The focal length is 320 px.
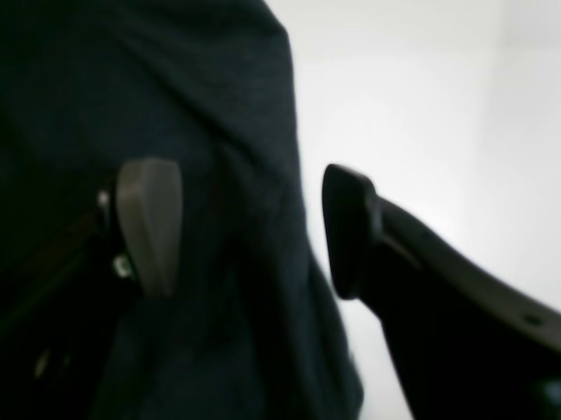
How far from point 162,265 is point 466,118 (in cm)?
17.8

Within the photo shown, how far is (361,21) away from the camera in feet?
0.581

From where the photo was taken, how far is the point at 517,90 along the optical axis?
0.193 meters

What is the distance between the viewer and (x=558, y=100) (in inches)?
7.81

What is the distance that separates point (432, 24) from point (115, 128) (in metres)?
0.178

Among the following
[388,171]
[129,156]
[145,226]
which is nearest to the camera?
[145,226]

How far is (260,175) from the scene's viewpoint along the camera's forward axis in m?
0.135

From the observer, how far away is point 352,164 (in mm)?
168

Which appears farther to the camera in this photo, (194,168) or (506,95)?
(506,95)

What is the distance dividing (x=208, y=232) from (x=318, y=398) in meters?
0.083

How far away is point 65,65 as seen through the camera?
0.128 m

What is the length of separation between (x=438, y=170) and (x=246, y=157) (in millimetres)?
106

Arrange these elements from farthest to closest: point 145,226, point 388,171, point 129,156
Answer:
point 388,171 > point 129,156 > point 145,226

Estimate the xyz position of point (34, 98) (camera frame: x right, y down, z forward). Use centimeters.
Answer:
(-10.3, -4.7, 12.4)

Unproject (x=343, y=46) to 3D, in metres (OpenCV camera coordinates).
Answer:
(0.033, -0.087, 0.173)

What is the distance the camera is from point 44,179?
123 mm

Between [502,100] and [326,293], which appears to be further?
[502,100]

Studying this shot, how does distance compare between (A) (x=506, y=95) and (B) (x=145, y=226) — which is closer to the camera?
(B) (x=145, y=226)

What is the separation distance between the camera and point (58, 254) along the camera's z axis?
0.214 feet

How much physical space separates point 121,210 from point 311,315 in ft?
0.309

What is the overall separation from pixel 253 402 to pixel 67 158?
5.03 inches

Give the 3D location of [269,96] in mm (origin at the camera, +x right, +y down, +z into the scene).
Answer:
(-5, -50, 142)

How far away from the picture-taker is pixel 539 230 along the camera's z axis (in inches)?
7.36
